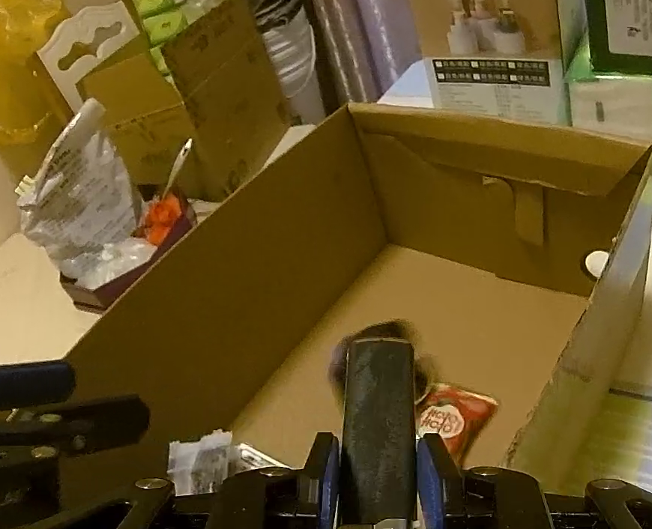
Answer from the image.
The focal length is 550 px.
[request] Can you tell if the spot at (39, 32) is closer to the camera than the red snack packet at (458, 416)? True or false?
[reply] false
[request] Can you tell if the spot at (306, 53) is closer to the camera than the dark lighter at (379, 439)? True or false?
[reply] false
[request] Can you tell if the spot at (533, 186) is closer to the camera than the spot at (351, 91)? True or false?
[reply] true
[request] Can you tell if the spot at (89, 109) is closer to the camera than the open cardboard box at (229, 274)? True or false?
[reply] false
